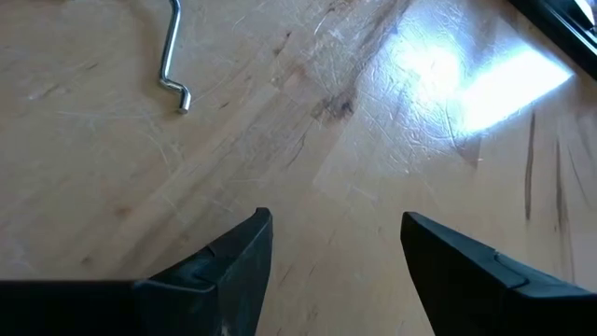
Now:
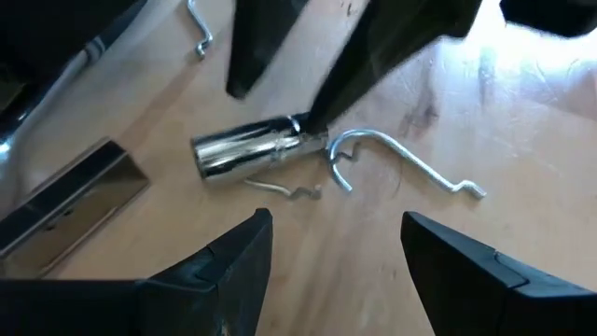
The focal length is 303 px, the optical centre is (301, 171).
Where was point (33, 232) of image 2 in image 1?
out of view
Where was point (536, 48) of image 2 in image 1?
[450, 93]
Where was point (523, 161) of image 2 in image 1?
[411, 178]
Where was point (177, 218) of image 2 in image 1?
[5, 100]
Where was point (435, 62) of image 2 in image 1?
[367, 66]
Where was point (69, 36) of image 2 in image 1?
out of view
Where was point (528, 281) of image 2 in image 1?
on the gripper
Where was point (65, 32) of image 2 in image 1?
out of view
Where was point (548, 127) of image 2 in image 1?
[439, 158]
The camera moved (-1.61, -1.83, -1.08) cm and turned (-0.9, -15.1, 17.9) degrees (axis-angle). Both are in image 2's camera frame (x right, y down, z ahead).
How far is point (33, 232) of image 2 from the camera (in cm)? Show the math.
Match in image 1: out of view, so can't triangulate
Depth by eye ≈ 10.1 cm
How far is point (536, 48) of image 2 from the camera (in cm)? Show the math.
Match in image 1: (450, 93)
Lens distortion: small
With the camera's turn undone = (450, 93) rotated by (0.9, 15.1, -17.9) degrees = (526, 10)
Disparity in y = 10 − 48 = -38 px
Pixels from centre = 10 − 171 = -161 px
Depth = (focal length × move down − pixels from centre × move ahead) / disparity = (303 × (-1.83) − (-161) × (-1.08)) / (-38) = (-554.49 − 173.88) / (-38) = -728.37 / (-38) = 19.2 cm
